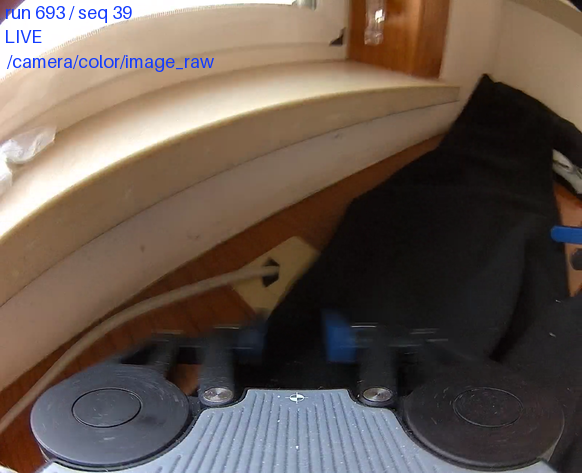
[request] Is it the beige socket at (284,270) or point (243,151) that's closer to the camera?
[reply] point (243,151)
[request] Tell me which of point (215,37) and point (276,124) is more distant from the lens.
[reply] point (215,37)
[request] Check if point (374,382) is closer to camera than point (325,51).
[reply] Yes.
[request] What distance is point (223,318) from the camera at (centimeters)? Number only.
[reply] 17.1
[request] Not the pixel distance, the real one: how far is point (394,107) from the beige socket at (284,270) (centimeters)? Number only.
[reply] 17.6
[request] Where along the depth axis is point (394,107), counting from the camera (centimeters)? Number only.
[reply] 21.8
